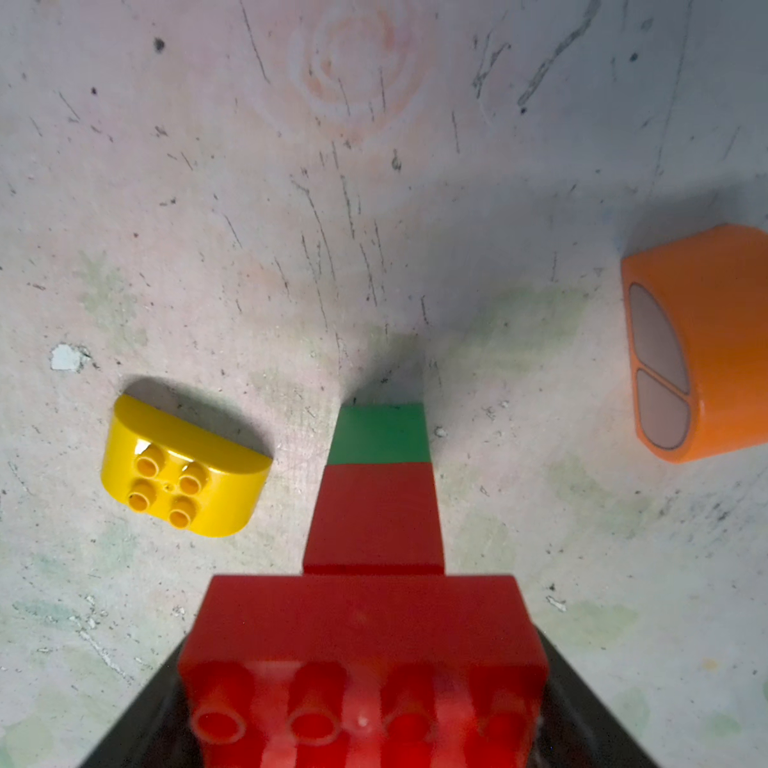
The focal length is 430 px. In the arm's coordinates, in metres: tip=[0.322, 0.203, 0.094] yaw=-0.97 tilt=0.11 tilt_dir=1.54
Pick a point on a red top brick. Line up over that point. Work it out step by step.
Red top brick: pixel (364, 632)
Going straight down, the gripper lands at: (373, 445)
Gap right in the picture: about 0.003 m
Gap up in the picture: about 0.027 m, ignoring height (the point only appears below the landing spot because of the viewpoint)
Picture right, in the arm's axes = (cos(yaw), sin(yaw)) = (cos(-0.97), sin(-0.97)) = (0.565, -0.825)
Picture up, in the arm's axes = (-sin(yaw), cos(yaw)) = (0.825, 0.565)
Move = gap right * picture right + gap up * picture up = 0.003 * (0.565, -0.825) + 0.027 * (0.825, 0.565) = (0.024, 0.013) m
Goal = tip + move = (0.322, 0.203) + (0.024, 0.013) = (0.346, 0.216) m
Distance to move = sqrt(0.024^2 + 0.013^2) = 0.027 m
Lined up already (within 0.02 m)? 0.027 >= 0.02, so no
